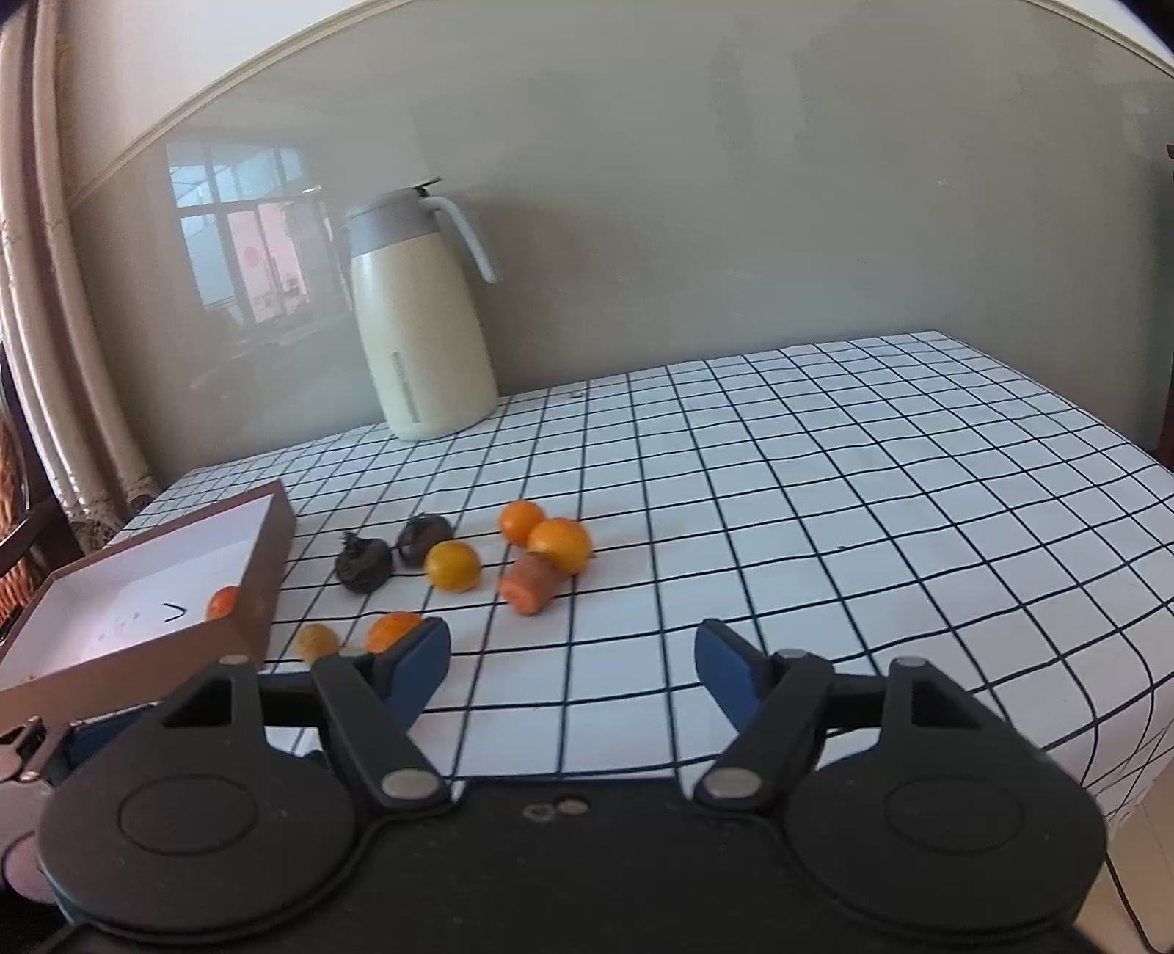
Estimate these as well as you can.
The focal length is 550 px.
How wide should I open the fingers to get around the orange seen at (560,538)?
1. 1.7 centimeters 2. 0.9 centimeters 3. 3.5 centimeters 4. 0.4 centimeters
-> 3
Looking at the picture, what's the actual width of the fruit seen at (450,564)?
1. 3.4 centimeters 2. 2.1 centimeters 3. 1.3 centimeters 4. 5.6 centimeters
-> 1
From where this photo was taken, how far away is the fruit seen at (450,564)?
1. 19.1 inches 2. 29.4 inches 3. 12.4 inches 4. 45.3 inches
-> 3
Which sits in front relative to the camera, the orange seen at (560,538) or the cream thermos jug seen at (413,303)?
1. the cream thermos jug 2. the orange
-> 2
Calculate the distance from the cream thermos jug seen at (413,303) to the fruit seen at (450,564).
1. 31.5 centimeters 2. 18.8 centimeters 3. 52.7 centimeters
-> 1
